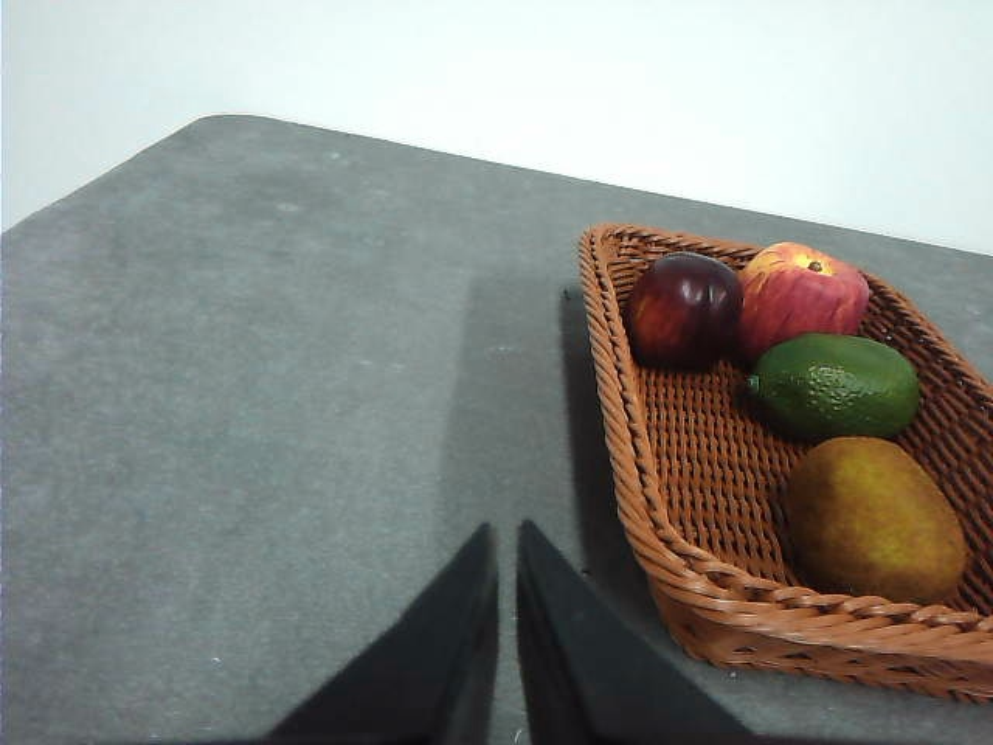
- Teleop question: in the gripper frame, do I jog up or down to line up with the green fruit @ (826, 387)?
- Go down.
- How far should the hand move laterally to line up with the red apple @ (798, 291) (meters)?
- 0.152 meters right.
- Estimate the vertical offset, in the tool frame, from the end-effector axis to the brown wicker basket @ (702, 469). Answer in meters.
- Move the gripper 0.086 meters down.
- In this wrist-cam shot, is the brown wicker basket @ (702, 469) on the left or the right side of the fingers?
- The answer is right.
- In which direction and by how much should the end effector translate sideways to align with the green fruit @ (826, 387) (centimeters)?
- Close to 15.0 centimeters right.
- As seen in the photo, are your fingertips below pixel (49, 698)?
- No.
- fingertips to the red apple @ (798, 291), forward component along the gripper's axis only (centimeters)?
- 26.0 centimeters more.
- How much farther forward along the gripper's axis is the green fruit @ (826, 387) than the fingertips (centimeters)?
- The green fruit @ (826, 387) is 20.7 centimeters ahead.
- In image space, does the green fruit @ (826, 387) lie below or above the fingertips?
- The green fruit @ (826, 387) appears above the fingertips in the picture.
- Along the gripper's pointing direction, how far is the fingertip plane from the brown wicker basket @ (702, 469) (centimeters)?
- 18.7 centimeters in the pointing direction.
